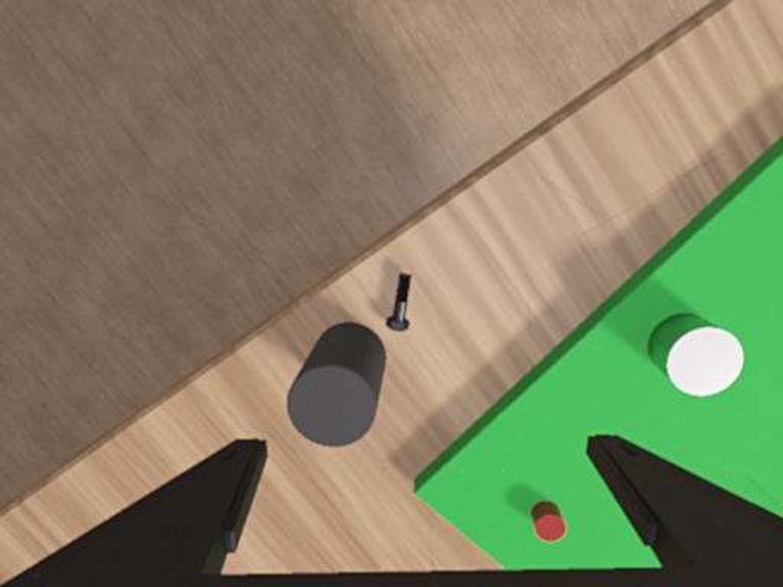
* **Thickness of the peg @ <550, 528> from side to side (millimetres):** 12
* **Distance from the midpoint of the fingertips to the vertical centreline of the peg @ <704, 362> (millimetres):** 90
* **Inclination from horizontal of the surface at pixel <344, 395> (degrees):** 0
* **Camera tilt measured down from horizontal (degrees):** 75
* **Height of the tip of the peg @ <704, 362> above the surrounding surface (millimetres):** 17
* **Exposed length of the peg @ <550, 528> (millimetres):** 9
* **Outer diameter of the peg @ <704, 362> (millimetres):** 23
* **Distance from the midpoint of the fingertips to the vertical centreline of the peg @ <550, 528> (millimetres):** 90
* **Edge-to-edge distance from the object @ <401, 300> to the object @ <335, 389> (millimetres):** 6
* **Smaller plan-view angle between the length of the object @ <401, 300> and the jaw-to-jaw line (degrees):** 82
